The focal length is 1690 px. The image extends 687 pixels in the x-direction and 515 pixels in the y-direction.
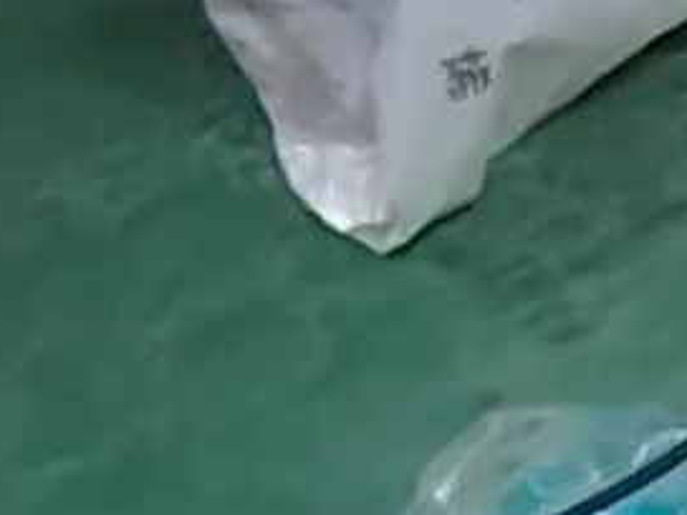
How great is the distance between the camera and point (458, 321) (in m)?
1.43

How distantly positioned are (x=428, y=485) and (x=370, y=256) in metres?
0.64

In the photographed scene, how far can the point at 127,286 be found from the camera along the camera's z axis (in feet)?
5.41

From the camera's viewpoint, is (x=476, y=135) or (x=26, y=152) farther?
(x=26, y=152)

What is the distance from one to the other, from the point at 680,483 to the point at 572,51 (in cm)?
57.6

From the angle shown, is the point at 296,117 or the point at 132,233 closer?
the point at 296,117

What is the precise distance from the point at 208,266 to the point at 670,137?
1.483 ft

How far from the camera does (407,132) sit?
1415 mm

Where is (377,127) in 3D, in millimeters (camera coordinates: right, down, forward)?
(29, -111, 1446)

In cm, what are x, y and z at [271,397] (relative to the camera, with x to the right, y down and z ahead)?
(-6.1, 12.0, 146.8)

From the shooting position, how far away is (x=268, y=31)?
147.0 cm

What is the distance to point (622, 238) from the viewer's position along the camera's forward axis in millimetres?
1572

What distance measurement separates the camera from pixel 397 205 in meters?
1.44

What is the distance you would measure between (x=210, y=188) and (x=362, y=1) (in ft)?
1.03

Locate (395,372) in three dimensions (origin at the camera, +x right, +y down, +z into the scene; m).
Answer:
(0.043, 0.095, 1.416)

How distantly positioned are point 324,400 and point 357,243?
0.15m

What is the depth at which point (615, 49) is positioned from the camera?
55.07 inches

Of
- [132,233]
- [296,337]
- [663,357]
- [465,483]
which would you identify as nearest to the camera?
[465,483]

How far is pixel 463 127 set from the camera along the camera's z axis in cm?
139.1

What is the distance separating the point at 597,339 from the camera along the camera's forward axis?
1.44 m

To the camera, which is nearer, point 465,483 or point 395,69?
point 465,483

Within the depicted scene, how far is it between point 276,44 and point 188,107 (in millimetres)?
284

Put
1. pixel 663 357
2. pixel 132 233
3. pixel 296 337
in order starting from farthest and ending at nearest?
pixel 132 233 > pixel 296 337 > pixel 663 357
